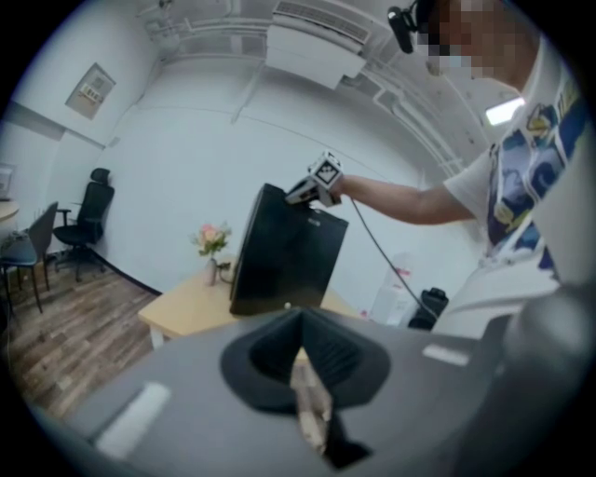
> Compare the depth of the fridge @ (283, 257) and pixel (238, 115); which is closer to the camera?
fridge @ (283, 257)
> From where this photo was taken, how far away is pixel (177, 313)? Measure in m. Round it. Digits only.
0.34
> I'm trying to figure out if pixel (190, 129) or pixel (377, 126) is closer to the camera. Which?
pixel (190, 129)
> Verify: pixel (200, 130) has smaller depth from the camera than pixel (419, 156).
yes
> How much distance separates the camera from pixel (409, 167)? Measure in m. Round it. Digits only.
1.63
